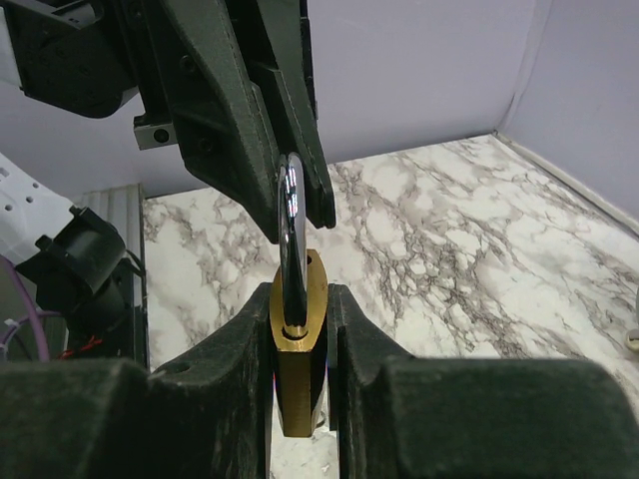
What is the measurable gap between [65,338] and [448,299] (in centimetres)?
47.2

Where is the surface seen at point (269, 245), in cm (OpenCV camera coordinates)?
(-7.7, 0.7, 57.9)

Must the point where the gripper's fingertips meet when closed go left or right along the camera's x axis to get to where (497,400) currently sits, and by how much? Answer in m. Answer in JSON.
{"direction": "right", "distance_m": 0.021}

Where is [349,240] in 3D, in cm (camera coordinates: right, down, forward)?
(4.2, -0.1, 58.7)

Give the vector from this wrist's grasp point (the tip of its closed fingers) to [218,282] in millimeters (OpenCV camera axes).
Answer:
(-131, 37, 377)

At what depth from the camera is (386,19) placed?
639 mm

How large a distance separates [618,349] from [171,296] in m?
0.55

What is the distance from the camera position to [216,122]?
13.5cm

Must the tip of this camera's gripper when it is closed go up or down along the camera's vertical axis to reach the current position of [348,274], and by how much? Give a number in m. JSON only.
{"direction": "down", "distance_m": 0.027}

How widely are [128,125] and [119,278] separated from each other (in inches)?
10.17

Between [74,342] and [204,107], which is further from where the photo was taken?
[74,342]

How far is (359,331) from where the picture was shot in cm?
9.4

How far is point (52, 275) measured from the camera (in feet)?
1.21

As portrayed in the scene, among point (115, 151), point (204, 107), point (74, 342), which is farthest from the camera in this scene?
point (115, 151)

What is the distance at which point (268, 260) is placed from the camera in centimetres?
55.6

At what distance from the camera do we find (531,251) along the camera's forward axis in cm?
57.0

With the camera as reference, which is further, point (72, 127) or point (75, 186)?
point (75, 186)

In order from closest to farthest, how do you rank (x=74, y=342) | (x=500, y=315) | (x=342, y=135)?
(x=74, y=342) < (x=500, y=315) < (x=342, y=135)

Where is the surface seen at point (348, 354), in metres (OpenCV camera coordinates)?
(0.006, 0.023, 0.079)

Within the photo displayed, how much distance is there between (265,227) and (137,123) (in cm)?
8.7

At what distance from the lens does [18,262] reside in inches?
14.36

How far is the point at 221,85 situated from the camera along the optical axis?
11.2cm

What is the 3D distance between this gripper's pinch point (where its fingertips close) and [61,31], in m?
0.14

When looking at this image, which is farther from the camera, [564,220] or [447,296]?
[564,220]

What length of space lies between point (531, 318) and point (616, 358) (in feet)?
0.31

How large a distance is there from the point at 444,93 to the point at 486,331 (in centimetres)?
49.7

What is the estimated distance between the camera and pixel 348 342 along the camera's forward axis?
3.38 inches
